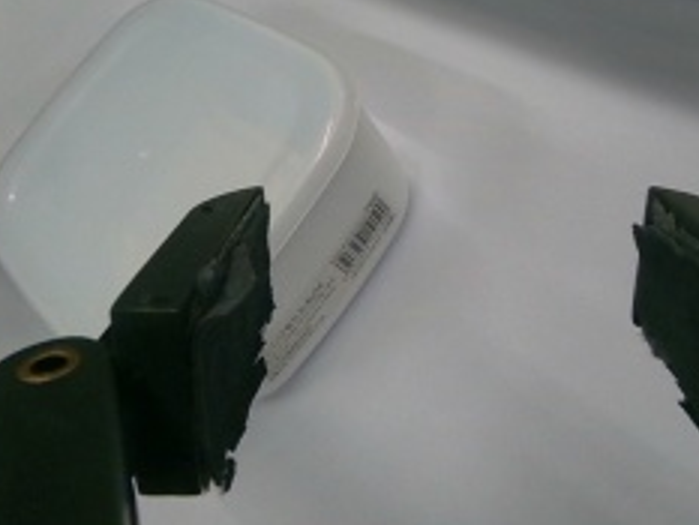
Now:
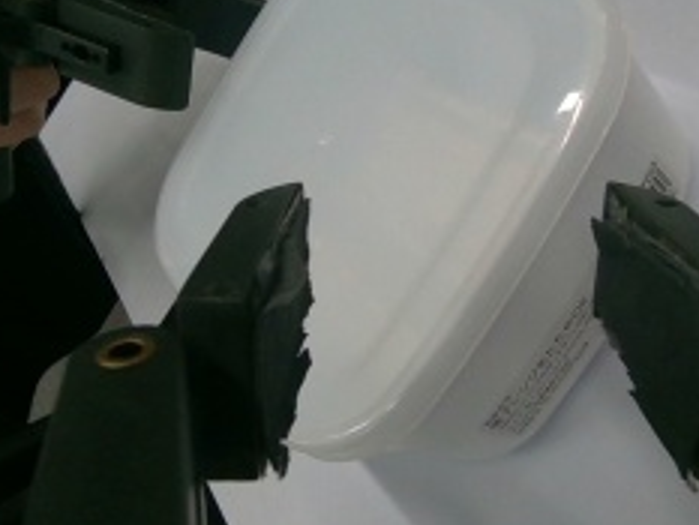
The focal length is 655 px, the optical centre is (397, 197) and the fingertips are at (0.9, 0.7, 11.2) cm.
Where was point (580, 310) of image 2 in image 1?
[319, 291]
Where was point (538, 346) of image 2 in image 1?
[286, 314]
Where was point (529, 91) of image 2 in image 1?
[295, 128]
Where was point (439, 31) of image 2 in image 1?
[240, 78]
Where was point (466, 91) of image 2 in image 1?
[254, 123]
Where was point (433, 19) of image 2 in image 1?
[236, 68]
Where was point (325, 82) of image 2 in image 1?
[149, 108]
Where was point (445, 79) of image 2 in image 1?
[241, 113]
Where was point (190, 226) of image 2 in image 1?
[20, 217]
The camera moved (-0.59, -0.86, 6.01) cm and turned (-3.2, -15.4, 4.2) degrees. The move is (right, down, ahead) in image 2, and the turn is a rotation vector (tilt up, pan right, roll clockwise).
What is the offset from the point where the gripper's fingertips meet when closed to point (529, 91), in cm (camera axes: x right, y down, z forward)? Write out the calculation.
Match in image 1: (295, 128)
Lens distortion: small
Corrected for the turn = (295, 128) rotated by (3.2, 15.4, -4.2) degrees = (466, 92)
Parallax in x = 466 - 529 = -63 px
Pixels from centre = 466 - 397 = 69 px
Depth = (focal length × move right - pixels from centre × move ahead) / parallax = (655 × (-0.59) - 69 × 6.01) / (-63) = (-386.45 - 414.69) / (-63) = -801.14 / (-63) = 12.7 cm
Right of the camera = (x - centre x) × depth / focal length = (529 - 397) × 12.7 / 655 = 2.6 cm
Down from the camera = (y - centre y) × depth / focal length = (91 - 197) × 12.7 / 655 = -2.1 cm
Offset = (right, down, depth) - fingertips = (2.6, -2.1, 12.7) - (0.9, 0.7, 11.2) = (1.7, -2.8, 1.5) cm
Between the fingers? no
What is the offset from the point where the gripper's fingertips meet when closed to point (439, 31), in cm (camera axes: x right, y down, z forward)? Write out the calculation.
Match in image 1: (240, 78)
Lens distortion: small
Corrected for the turn = (240, 78) rotated by (3.2, 15.4, -4.2) degrees = (409, 49)
Parallax in x = 409 - 439 = -30 px
Pixels from centre = 409 - 397 = 12 px
Depth = (focal length × move right - pixels from centre × move ahead) / parallax = (655 × (-0.59) - 12 × 6.01) / (-30) = (-386.45 - 72.12) / (-30) = -458.57 / (-30) = 15.3 cm
Right of the camera = (x - centre x) × depth / focal length = (439 - 397) × 15.3 / 655 = 1.0 cm
Down from the camera = (y - centre y) × depth / focal length = (31 - 197) × 15.3 / 655 = -3.9 cm
Offset = (right, down, depth) - fingertips = (1.0, -3.9, 15.3) - (0.9, 0.7, 11.2) = (0.1, -4.6, 4.1) cm
Between the fingers? no
